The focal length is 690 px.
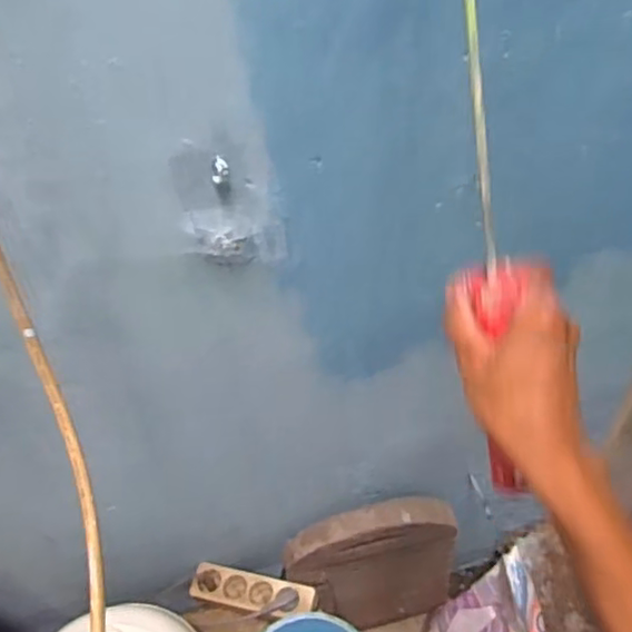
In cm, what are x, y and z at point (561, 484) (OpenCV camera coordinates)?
(12.8, 8.8, 35.4)

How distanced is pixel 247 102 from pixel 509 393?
1.008 ft

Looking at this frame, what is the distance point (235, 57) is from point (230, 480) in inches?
25.36

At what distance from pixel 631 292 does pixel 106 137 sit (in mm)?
586

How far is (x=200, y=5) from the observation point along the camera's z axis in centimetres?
47.7

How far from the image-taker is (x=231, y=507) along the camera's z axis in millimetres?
1062

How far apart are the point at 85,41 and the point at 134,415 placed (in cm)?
44.7

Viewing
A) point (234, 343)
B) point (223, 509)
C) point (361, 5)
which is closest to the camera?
point (361, 5)

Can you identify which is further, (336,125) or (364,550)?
(364,550)

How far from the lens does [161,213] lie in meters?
0.593

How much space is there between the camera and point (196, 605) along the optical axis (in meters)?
1.146

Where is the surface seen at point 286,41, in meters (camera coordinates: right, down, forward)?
(-0.021, -0.196, 0.508)

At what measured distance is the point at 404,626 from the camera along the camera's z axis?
1.405 metres

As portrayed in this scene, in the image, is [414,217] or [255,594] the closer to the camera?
[414,217]

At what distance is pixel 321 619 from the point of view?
3.092ft

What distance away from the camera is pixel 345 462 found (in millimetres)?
992

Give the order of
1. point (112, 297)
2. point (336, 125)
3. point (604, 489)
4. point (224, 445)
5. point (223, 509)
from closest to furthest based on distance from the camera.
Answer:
point (604, 489) < point (336, 125) < point (112, 297) < point (224, 445) < point (223, 509)

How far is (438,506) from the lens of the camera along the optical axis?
1077 mm

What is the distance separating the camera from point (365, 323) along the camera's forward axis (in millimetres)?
772

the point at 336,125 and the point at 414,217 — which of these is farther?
the point at 414,217

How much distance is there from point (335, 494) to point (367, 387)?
0.272m

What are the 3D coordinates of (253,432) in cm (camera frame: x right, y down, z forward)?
(-8.1, 15.1, 90.0)

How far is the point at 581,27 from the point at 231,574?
93.1 centimetres
